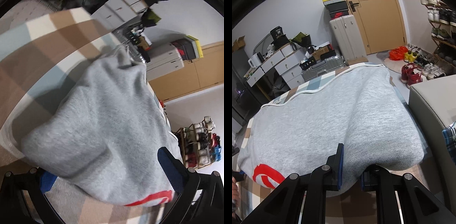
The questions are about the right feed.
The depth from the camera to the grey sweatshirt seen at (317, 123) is 8 inches.
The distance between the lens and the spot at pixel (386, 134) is 3 inches.
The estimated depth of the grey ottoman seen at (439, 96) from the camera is 5 inches.
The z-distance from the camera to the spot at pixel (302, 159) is 6 inches.
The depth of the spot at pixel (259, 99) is 52 inches.
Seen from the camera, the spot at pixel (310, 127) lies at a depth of 8 inches.
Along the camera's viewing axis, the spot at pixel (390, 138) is 3 inches out.
